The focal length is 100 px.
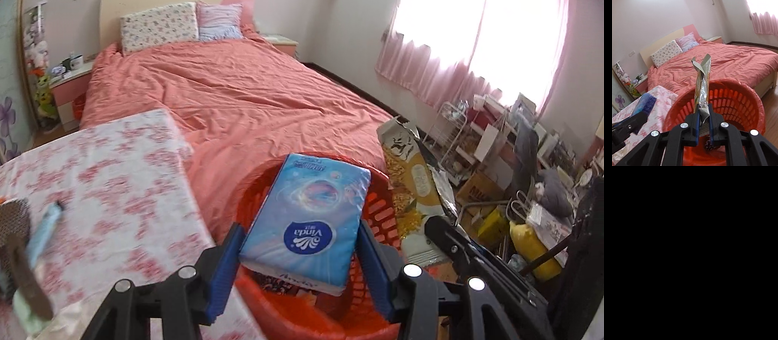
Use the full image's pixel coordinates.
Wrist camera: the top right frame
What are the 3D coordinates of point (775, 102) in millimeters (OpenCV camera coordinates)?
(866, 219, 750)

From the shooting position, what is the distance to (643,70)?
2.093m

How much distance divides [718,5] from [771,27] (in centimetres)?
172.0

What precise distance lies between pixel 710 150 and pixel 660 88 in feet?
1.260

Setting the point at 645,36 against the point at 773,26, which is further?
the point at 645,36

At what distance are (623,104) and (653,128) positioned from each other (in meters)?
2.027

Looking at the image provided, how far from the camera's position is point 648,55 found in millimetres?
1945

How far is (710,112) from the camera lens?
0.093 metres

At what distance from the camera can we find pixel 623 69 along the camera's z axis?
1.868m

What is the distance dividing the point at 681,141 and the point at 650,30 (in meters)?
2.406

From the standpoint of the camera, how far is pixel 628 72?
194.6cm

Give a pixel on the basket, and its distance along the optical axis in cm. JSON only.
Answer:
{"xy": [736, 99], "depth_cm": 29.7}

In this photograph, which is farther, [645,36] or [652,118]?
[645,36]

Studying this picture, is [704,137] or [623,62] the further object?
[623,62]

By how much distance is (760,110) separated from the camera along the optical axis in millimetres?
165

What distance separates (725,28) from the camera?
252.1 cm

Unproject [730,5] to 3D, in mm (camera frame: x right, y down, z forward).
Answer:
(901, -2143, 1877)

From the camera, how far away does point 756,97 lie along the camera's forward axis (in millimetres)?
192
